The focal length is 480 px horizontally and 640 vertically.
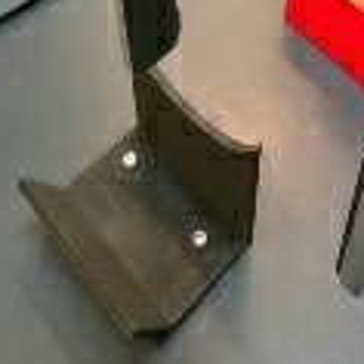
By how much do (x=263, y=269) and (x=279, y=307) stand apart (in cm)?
2.4

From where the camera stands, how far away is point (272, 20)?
462mm

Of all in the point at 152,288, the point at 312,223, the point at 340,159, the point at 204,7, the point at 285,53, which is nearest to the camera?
the point at 152,288

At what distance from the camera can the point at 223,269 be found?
32.4 centimetres

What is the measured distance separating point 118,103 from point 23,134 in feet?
0.258

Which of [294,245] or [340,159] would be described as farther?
[340,159]

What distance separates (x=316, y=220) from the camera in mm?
347

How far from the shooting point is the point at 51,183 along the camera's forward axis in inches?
14.80

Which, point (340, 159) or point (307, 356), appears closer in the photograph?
point (307, 356)

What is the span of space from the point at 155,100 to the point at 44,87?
127mm

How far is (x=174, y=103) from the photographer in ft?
1.091

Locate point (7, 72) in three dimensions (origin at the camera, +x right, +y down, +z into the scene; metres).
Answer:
(-0.151, -0.071, 0.440)

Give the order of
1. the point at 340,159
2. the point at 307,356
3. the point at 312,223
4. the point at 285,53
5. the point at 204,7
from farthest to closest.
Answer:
the point at 204,7
the point at 285,53
the point at 340,159
the point at 312,223
the point at 307,356

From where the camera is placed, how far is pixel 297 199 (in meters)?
0.358

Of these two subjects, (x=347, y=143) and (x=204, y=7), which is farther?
(x=204, y=7)

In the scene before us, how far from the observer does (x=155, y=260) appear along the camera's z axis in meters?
0.330

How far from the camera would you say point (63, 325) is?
317 millimetres

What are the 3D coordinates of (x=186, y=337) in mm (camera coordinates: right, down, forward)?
(3, 76, 308)

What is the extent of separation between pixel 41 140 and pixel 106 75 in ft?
0.240

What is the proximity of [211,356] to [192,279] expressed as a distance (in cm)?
4.1

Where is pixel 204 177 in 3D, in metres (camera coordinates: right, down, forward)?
(0.017, -0.002, 0.337)

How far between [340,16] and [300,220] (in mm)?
147

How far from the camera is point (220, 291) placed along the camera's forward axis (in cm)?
32.3
